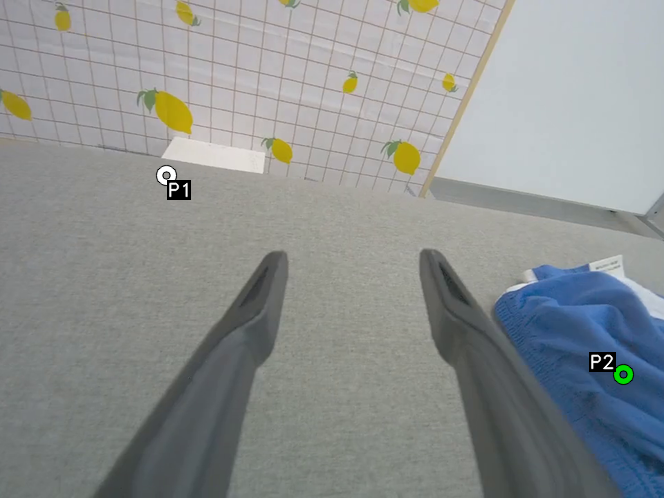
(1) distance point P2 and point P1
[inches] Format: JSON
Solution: {"result_in": 15.3}
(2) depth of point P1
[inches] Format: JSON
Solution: {"result_in": 13.0}
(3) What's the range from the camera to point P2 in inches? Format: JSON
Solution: {"result_in": 7.2}
